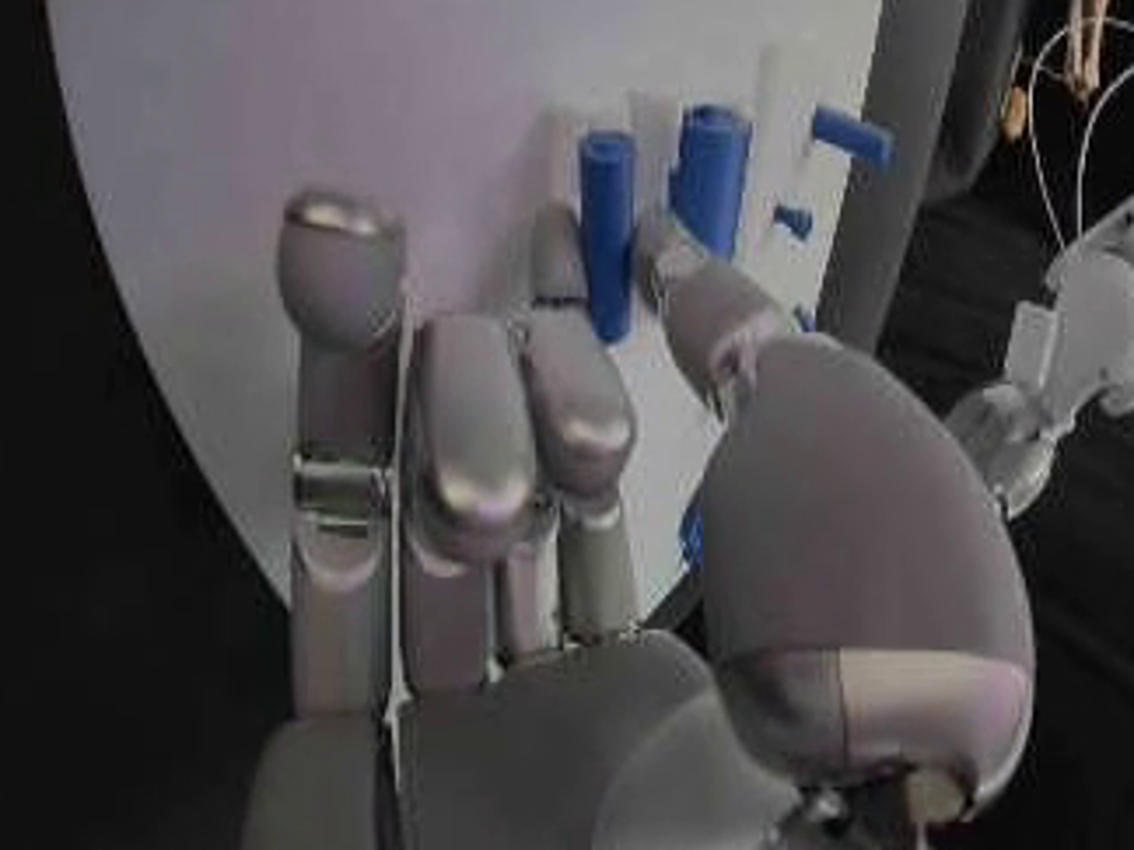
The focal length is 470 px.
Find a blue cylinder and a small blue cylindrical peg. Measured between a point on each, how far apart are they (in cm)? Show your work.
Blue cylinder: pixel (708, 183), depth ≈ 14.7 cm
Small blue cylindrical peg: pixel (866, 141), depth ≈ 21.6 cm
Gap in the image plane ≈ 10.5 cm
Depth gap = 21.6 − 14.7 = 6.9 cm
Straight-line distance = √(gap in the image plane² + depth gap²) = √(10.5² + 6.9²) = 12.6 cm
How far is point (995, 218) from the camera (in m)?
2.274
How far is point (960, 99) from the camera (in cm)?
109.8
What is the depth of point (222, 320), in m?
0.081
